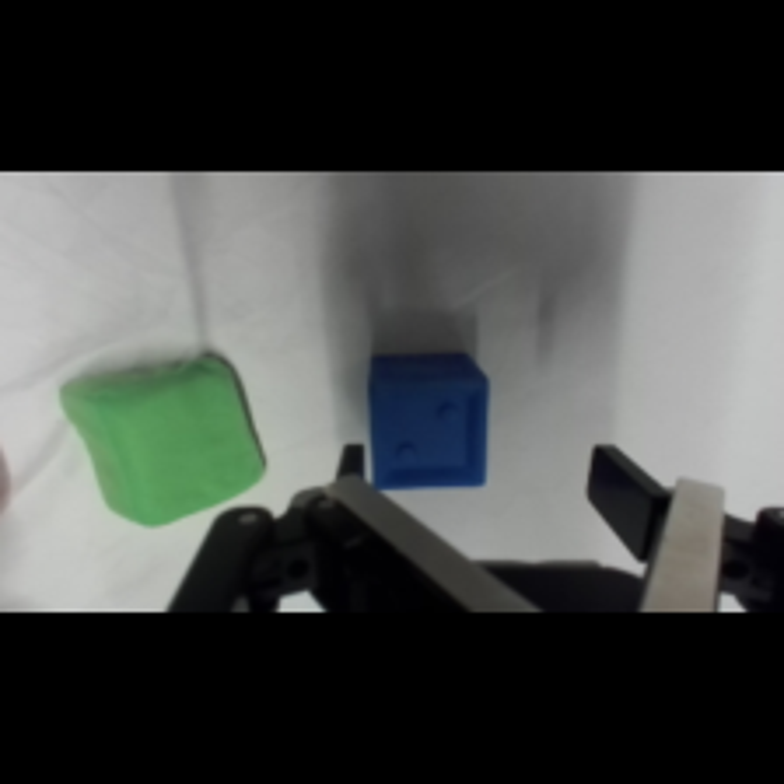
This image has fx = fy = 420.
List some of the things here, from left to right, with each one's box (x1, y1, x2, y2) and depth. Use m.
- green block: [60, 357, 266, 528]; 0.208 m
- blue cube: [371, 354, 490, 490]; 0.185 m

